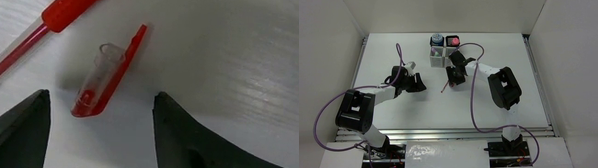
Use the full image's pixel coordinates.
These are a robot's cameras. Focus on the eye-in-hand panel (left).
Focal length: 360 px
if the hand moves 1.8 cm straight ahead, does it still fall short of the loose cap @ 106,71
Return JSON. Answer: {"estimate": false}
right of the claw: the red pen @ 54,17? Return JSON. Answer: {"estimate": false}
